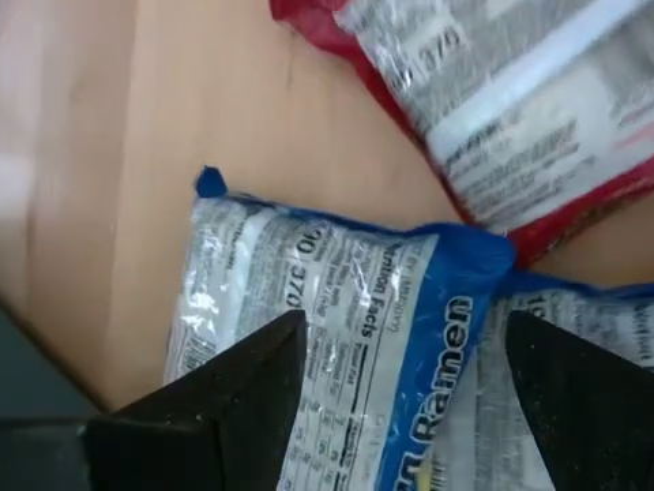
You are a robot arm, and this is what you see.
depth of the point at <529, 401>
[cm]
9 centimeters
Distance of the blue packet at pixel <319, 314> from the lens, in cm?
13 centimeters
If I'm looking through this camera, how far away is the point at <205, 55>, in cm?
19 centimeters
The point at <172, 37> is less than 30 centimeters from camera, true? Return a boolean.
true
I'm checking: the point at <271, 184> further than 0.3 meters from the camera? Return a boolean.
false
